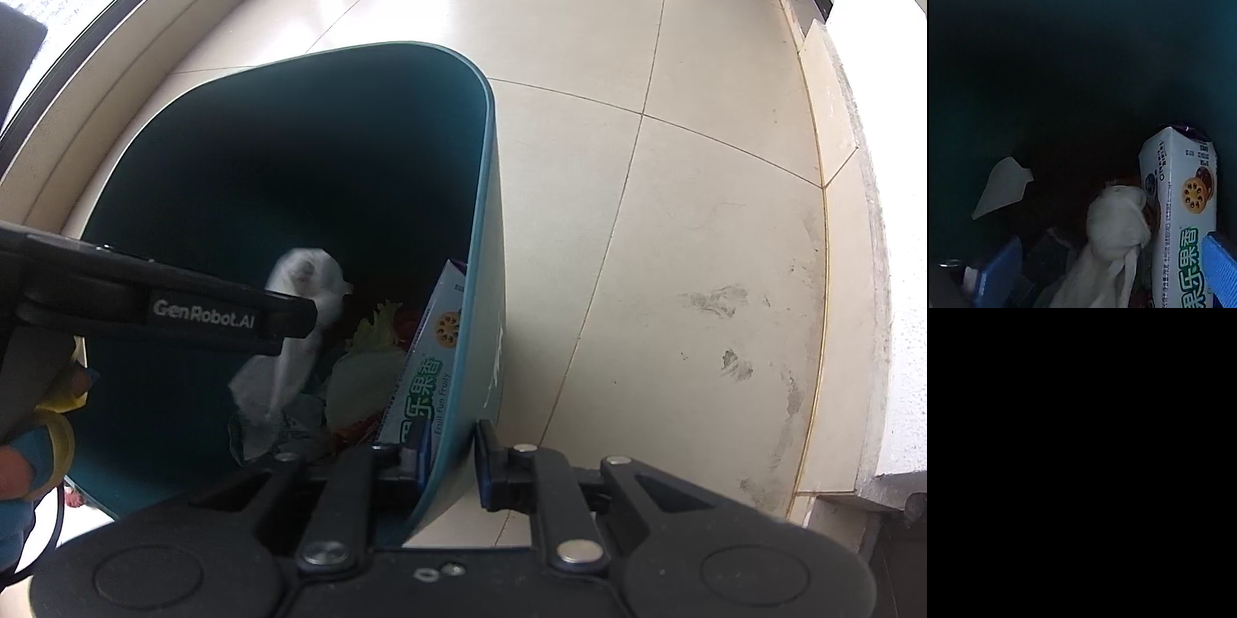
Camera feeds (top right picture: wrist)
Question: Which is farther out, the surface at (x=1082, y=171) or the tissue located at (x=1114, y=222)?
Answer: the surface at (x=1082, y=171)

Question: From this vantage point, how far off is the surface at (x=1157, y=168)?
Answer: 336 millimetres

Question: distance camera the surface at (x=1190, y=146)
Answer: 325 millimetres

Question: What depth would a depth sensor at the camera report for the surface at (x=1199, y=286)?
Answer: 308 millimetres

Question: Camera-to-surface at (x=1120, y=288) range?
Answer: 325 millimetres

